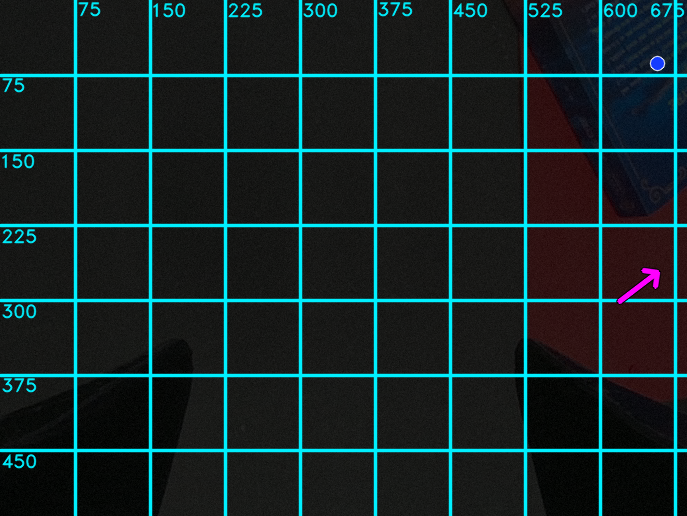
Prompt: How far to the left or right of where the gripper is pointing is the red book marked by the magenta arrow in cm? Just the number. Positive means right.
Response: +19.5

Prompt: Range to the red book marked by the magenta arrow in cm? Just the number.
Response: 35.3

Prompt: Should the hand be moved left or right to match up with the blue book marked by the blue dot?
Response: right

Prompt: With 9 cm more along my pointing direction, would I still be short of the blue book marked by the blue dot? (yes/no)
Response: yes

